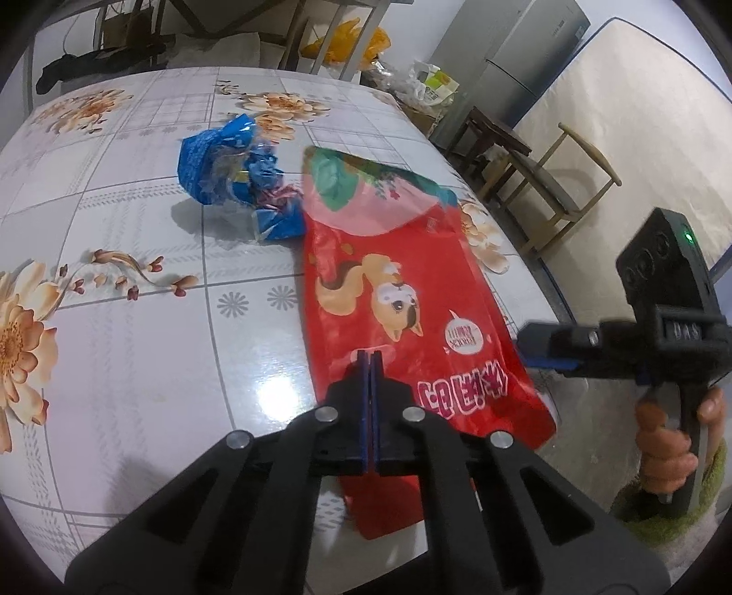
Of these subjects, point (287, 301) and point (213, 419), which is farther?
point (287, 301)

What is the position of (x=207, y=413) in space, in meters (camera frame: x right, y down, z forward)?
(-0.063, 0.048, 0.091)

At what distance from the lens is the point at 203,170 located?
0.370 feet

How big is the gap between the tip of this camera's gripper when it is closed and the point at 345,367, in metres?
0.011

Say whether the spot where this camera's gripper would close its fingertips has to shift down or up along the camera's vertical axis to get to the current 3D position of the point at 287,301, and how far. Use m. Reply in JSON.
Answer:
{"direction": "up", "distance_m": 0.030}

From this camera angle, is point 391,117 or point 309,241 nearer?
point 309,241

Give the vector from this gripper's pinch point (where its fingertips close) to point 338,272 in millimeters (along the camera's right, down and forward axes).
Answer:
(-14, -45, 14)

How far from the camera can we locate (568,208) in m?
0.911

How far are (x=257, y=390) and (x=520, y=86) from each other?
6.910 feet

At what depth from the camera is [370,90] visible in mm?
430

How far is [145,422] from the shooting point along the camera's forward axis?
0.077m

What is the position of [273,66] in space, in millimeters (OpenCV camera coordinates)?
(-411, -992, 890)

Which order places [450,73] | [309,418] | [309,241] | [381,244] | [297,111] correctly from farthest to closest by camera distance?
[450,73] > [297,111] > [381,244] > [309,241] > [309,418]

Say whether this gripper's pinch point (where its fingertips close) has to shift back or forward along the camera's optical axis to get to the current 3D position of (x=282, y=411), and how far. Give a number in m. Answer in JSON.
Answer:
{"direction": "back", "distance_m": 0.026}

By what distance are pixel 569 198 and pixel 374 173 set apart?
1354mm

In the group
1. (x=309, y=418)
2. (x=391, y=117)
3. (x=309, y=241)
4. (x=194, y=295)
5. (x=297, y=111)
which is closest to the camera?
(x=309, y=418)

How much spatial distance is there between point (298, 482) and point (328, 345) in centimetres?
7.8

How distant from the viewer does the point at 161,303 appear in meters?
0.106

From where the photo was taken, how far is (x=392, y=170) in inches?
7.01

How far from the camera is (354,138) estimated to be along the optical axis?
10.69 inches

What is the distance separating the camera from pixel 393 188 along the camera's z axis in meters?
0.177

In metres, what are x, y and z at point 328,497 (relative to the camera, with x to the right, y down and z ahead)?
(-0.015, 0.082, 0.090)

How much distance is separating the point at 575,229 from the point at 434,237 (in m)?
1.499

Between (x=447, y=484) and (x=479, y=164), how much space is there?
196.0cm

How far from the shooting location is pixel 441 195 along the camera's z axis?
0.202 metres

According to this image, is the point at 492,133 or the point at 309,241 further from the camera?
the point at 492,133

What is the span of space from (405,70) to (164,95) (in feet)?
6.860
